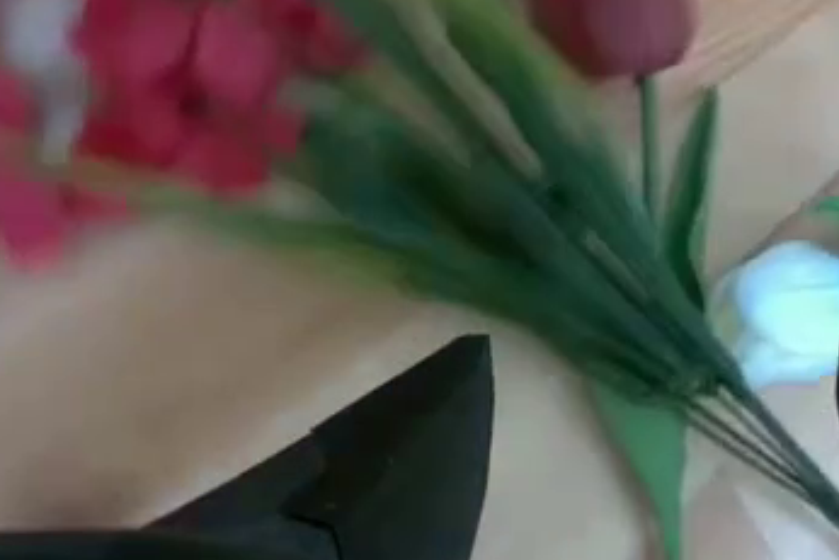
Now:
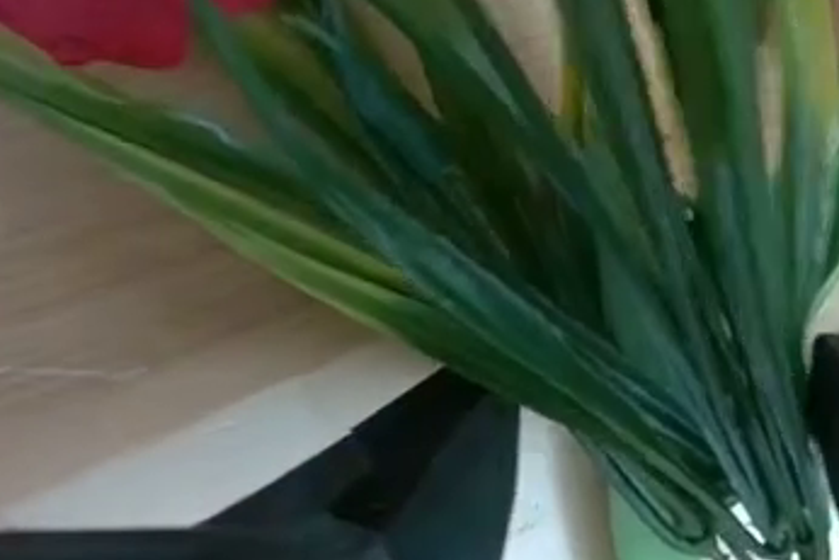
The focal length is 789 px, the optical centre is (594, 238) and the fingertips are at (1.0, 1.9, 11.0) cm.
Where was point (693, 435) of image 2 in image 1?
[615, 330]
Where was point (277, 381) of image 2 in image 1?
[363, 353]
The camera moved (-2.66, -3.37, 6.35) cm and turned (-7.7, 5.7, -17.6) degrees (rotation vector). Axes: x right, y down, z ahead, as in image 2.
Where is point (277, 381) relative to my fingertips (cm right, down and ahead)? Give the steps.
Match in image 1: (363, 353)
Lens distortion: small
Without the rotation = (363, 353) rotated by (7.7, -5.7, 17.6) degrees = (269, 160)
Disparity in y = 160 - 381 = -221 px
Pixels from centre = 160 - 238 = -78 px
Depth = (focal length * move down - pixels from centre * move ahead) / disparity = (789 * (-3.37) - (-78) * 6.35) / (-221) = (-2658.93 - (-495.3)) / (-221) = -2163.63 / (-221) = 9.8 cm
Right of the camera = (x - centre x) * depth / focal length = (277 - 594) * 9.8 / 789 = -3.9 cm
Down from the camera = (y - centre y) * depth / focal length = (381 - 238) * 9.8 / 789 = 1.8 cm
Offset = (right, down, depth) - fingertips = (-3.9, 1.8, 9.8) - (1.0, 1.9, 11.0) = (-4.9, -0.1, -1.2) cm
Would the fingertips close on that exact spot? maybe
